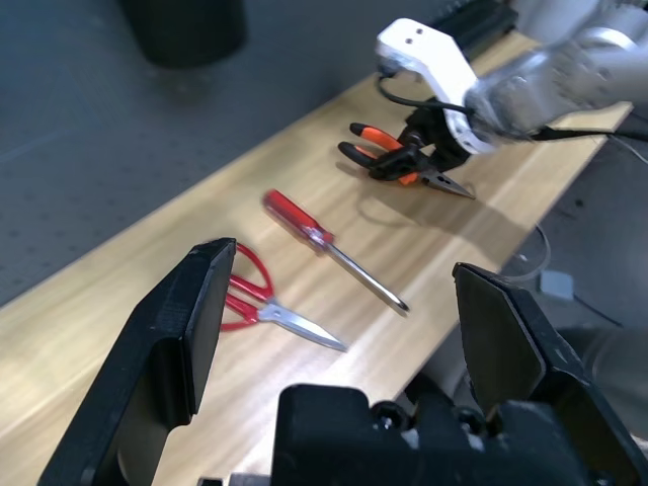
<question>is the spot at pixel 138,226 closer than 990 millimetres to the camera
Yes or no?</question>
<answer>yes</answer>
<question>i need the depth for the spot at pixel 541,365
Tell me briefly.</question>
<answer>83 millimetres.</answer>
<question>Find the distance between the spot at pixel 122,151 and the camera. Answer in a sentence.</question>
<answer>I'd estimate 319 millimetres.</answer>
